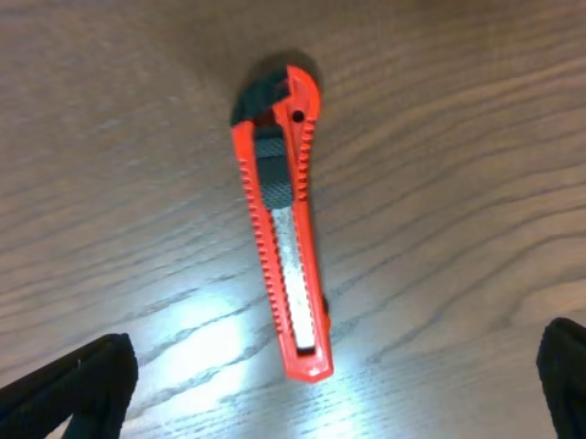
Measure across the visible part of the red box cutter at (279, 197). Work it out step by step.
Physical span ≈ 14.2 cm
Opposite edges: (273, 71), (288, 376)
Span in the image = √((288 - 273)² + (376 - 71)²) = 305 px
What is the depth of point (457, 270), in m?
0.195
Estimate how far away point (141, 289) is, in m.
0.187
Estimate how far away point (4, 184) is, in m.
0.170
